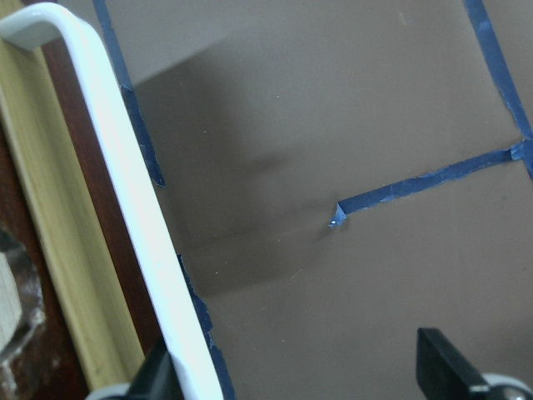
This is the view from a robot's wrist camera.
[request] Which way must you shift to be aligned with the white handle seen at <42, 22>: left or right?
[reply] My answer: left.
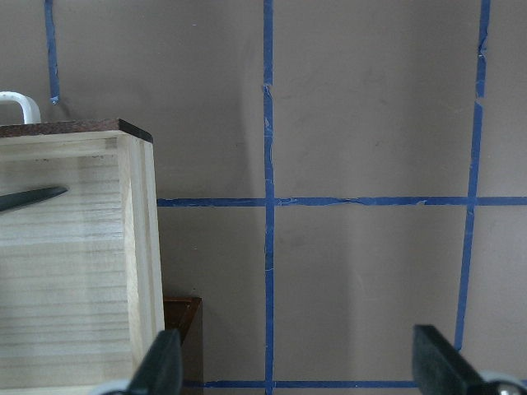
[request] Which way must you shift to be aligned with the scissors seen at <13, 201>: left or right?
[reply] My answer: left.
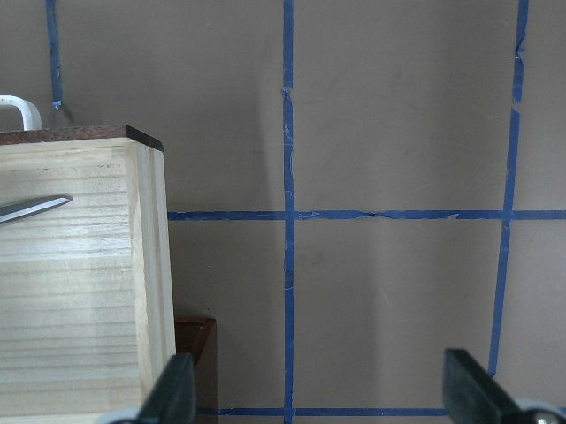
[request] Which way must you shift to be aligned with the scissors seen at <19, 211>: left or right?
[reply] My answer: left.
